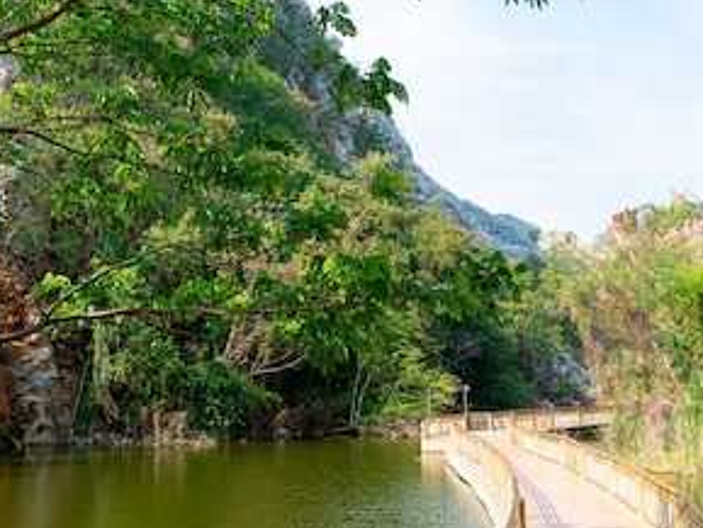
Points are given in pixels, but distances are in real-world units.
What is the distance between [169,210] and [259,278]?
1.50 m

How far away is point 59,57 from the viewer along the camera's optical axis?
7.94m

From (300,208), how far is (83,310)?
1.90m

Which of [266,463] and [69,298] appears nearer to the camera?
[69,298]

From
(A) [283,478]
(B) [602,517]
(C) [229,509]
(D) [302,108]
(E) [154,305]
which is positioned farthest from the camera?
(D) [302,108]

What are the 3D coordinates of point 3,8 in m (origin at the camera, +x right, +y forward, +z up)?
(-2.58, 7.82, 1.89)

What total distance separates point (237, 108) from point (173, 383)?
22780mm

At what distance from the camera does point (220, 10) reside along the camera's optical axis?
777 centimetres

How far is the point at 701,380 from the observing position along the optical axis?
30.8 m

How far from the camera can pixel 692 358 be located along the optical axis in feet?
114

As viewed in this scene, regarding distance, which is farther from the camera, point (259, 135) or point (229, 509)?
point (229, 509)

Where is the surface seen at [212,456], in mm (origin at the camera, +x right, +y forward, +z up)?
(-5055, 37977, -6995)

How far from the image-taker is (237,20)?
761 cm

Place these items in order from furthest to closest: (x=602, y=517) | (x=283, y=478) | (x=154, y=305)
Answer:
(x=283, y=478)
(x=602, y=517)
(x=154, y=305)

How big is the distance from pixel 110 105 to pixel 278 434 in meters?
41.3

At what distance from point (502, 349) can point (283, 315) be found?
53727 millimetres

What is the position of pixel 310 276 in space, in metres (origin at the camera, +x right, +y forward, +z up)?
(-0.26, 6.55, -0.08)

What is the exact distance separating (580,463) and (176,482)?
11.0 m

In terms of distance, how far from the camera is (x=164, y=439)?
141 feet

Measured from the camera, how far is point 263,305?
22.3ft

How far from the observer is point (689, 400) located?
102ft

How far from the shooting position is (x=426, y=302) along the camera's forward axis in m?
6.53

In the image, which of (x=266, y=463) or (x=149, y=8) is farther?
(x=266, y=463)
